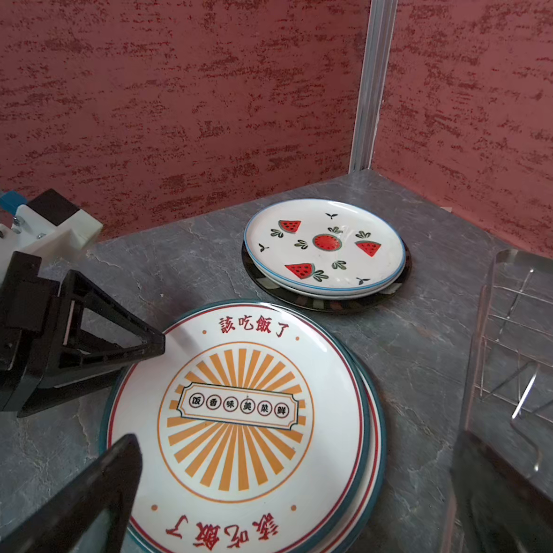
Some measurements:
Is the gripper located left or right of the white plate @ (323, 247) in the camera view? left
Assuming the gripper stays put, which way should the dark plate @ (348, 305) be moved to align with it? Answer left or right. left
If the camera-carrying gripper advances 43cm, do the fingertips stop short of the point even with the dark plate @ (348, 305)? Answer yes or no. no
